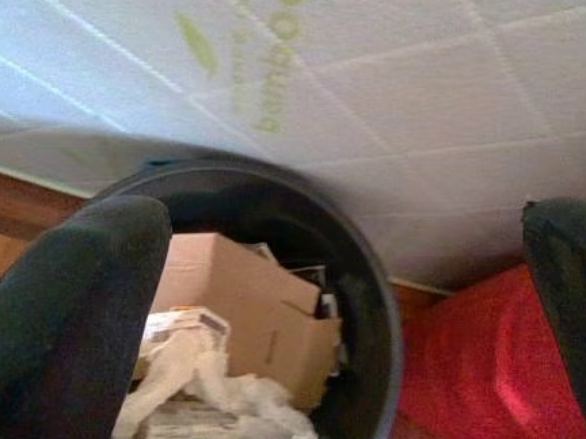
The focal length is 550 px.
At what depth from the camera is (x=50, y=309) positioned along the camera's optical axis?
0.06m

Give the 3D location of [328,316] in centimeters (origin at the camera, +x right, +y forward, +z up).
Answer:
(3.4, 52.2, -9.2)

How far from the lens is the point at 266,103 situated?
36.1 cm

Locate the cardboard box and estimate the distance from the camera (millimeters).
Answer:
(247, 310), 529 millimeters

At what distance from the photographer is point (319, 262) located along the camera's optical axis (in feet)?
1.70

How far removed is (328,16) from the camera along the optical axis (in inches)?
10.01

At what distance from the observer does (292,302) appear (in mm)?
520

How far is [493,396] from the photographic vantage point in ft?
1.34

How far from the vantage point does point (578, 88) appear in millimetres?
264

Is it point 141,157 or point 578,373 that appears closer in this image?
point 578,373

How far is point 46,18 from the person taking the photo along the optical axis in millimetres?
320

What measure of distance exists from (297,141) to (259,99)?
2.37 inches

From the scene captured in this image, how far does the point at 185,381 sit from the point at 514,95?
39.8 centimetres

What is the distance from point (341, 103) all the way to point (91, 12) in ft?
0.50

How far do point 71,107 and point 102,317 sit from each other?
0.42 metres

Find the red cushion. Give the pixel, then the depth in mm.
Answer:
[498,386], 400 mm

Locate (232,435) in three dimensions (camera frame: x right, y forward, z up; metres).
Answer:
(-0.054, 0.508, -0.197)

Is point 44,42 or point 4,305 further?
point 44,42

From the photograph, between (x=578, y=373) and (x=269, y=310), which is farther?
(x=269, y=310)

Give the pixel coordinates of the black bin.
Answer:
(369,320)
